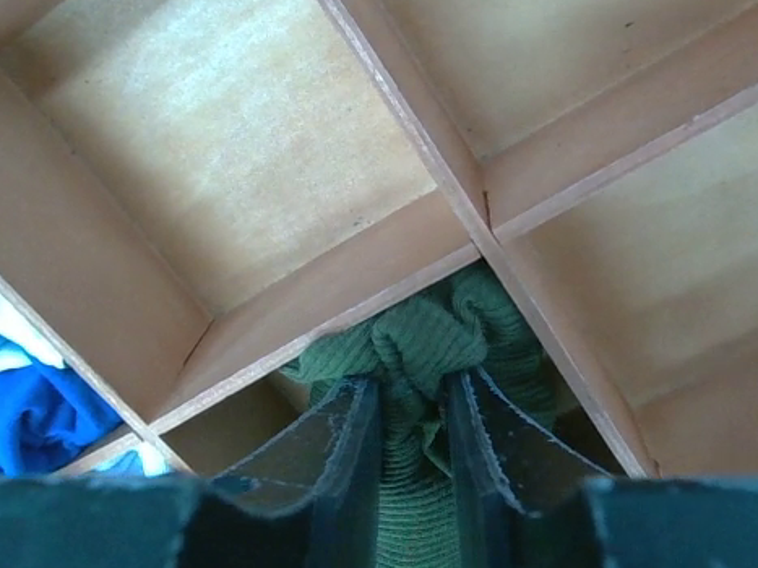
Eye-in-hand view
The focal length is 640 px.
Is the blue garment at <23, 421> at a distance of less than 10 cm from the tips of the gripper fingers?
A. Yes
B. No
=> A.
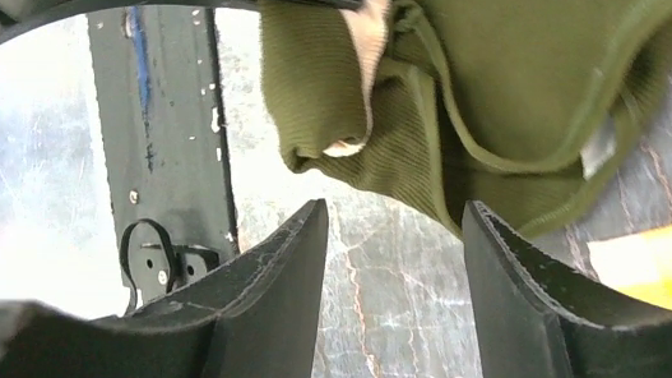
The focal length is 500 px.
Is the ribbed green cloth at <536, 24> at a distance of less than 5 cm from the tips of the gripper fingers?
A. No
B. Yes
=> A.
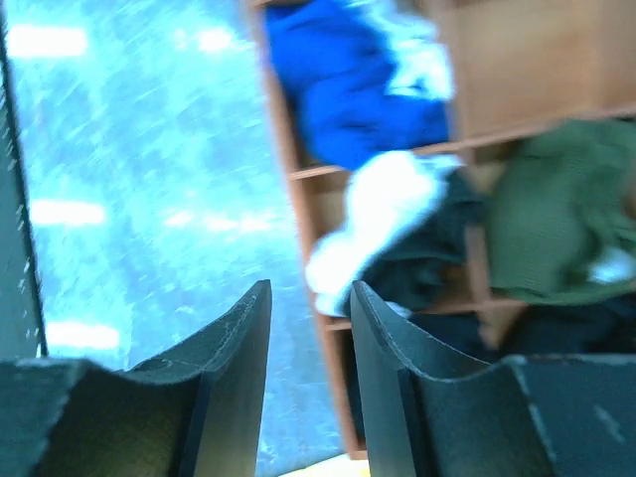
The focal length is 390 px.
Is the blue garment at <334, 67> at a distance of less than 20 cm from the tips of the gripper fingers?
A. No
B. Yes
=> B.
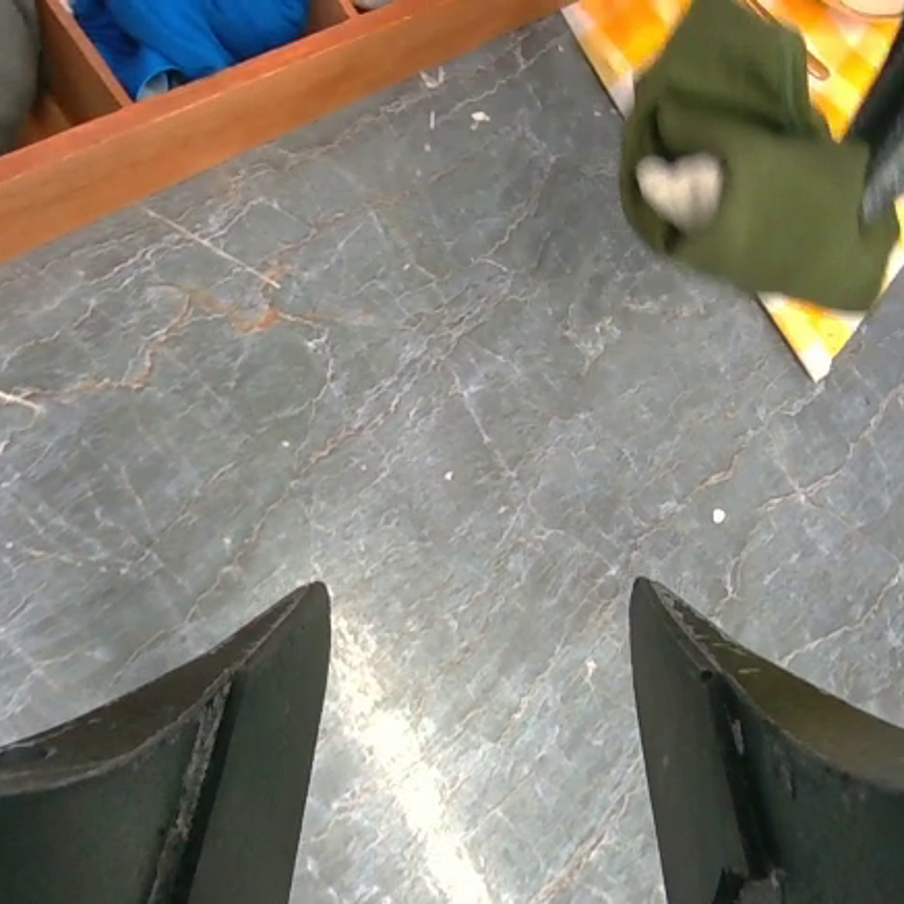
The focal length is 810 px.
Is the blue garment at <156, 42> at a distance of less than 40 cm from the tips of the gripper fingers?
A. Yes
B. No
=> A.
